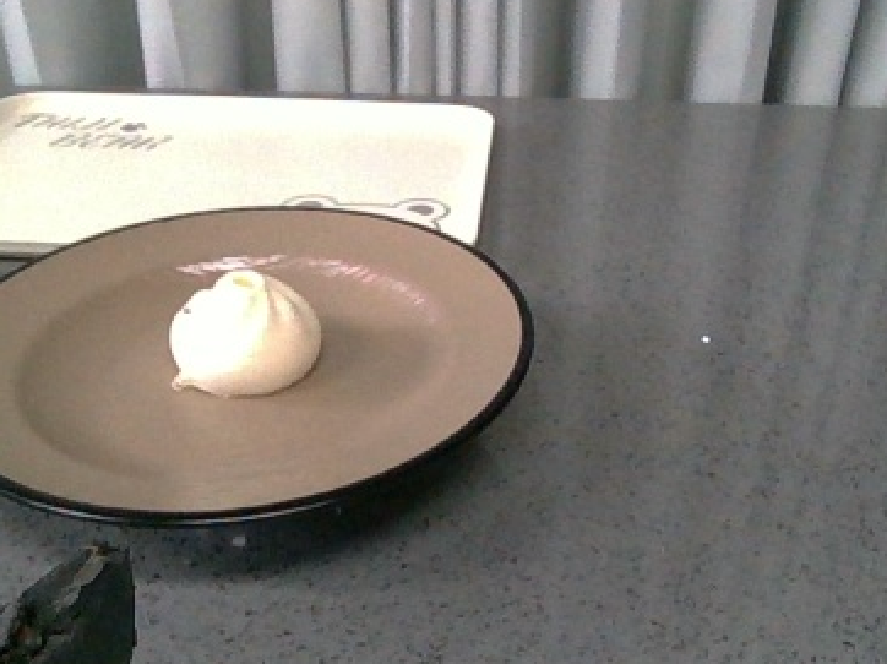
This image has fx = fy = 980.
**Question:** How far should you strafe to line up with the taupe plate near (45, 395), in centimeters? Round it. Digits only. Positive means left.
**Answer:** +15

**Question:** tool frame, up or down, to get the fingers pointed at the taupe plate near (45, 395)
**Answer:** down

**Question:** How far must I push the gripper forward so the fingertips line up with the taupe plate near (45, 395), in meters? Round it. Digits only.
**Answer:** 0.23

